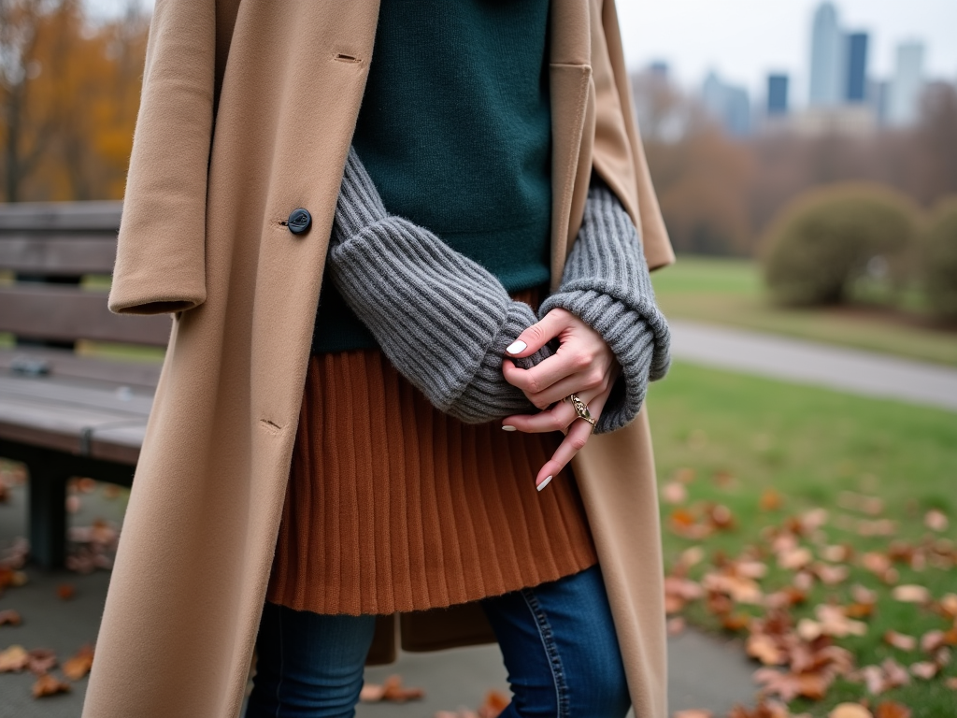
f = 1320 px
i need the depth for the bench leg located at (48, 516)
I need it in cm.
382.6 cm
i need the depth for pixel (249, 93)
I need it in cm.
204.3 cm
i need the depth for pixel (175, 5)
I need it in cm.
199.6 cm
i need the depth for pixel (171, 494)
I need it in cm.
203.8 cm
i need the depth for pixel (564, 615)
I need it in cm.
211.3 cm
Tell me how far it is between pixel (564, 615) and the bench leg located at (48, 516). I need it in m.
2.204 m
